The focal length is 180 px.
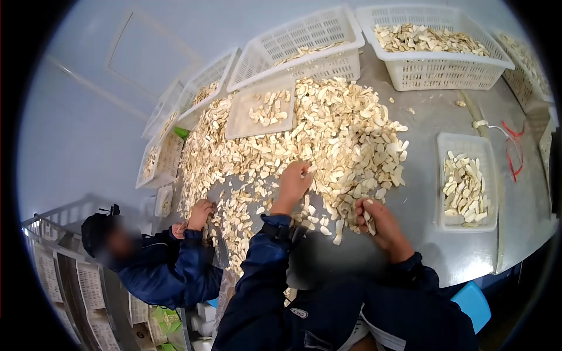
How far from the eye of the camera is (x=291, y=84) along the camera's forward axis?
0.569 metres

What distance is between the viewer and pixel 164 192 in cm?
105.9

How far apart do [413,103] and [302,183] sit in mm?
448

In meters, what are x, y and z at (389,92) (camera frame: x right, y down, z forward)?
(0.343, -0.282, 0.506)

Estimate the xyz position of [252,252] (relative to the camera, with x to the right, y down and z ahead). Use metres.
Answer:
(-0.091, 0.187, 0.390)

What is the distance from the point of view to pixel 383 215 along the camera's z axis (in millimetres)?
338

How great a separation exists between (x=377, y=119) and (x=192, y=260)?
798mm

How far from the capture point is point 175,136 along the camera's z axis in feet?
3.472

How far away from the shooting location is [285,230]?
41.7 cm

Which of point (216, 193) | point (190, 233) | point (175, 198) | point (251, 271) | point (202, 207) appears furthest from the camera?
point (175, 198)

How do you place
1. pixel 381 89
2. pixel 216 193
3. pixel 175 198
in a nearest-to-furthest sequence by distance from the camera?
pixel 381 89
pixel 216 193
pixel 175 198

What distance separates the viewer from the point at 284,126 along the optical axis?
549 mm

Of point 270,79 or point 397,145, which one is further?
point 270,79

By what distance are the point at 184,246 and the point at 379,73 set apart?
1014 mm

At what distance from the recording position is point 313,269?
1.420ft

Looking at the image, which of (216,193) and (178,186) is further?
(178,186)

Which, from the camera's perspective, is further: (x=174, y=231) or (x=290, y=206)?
(x=174, y=231)

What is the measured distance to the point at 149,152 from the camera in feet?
3.860

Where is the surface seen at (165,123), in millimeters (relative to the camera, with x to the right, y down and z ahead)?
(-810, -324, 921)

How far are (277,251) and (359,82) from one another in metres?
0.623

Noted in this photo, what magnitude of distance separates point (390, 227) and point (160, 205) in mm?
1379

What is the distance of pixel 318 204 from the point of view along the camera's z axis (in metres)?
0.505

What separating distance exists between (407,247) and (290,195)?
1.009ft
